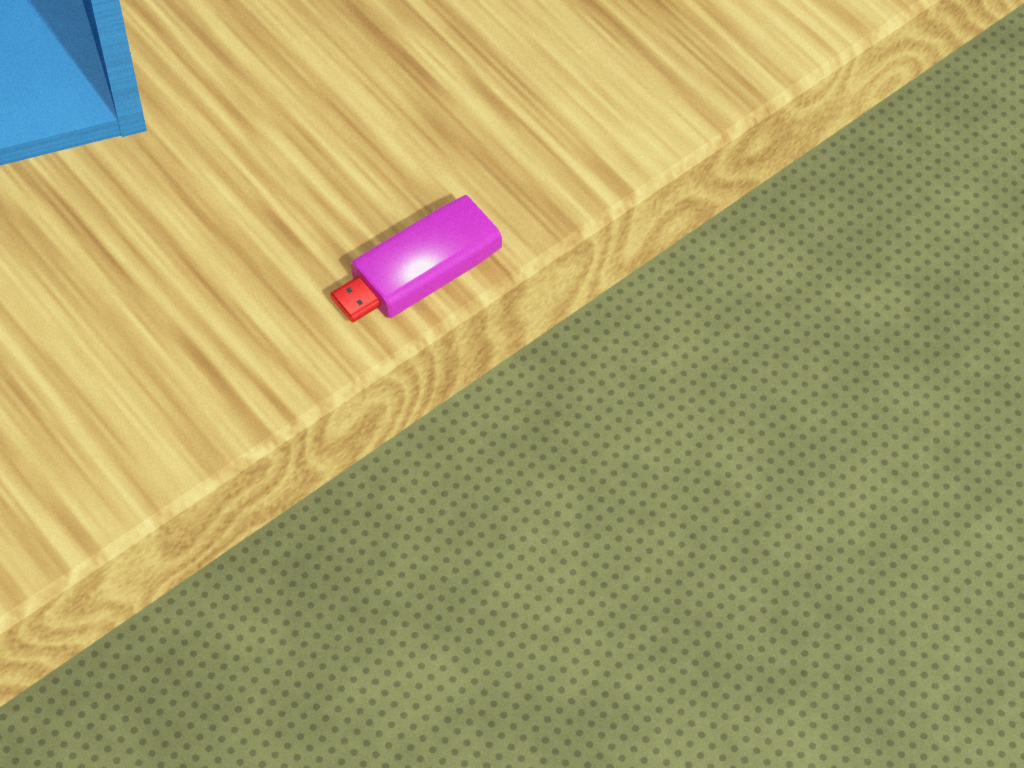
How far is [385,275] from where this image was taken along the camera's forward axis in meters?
0.45

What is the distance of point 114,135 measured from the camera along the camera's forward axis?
0.47m

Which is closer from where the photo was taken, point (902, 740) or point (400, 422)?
point (400, 422)

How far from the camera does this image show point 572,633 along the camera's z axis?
1.29m

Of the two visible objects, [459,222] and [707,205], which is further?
[707,205]

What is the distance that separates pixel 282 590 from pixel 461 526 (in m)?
0.11

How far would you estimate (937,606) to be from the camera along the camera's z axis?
1.31 metres

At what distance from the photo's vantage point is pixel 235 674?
1.28 m

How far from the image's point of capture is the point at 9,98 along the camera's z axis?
18.61 inches

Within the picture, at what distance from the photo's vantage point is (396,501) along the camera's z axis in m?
1.34

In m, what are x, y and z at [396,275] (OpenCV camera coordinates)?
(-0.023, -0.022, 0.448)

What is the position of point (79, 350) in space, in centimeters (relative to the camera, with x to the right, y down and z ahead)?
(-8.6, -0.7, 44.7)

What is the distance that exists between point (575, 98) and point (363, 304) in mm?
71

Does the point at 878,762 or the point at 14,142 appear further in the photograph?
the point at 878,762

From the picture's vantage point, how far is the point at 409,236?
1.487ft

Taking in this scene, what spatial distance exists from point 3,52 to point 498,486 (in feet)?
2.89

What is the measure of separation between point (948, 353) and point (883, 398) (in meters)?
0.05
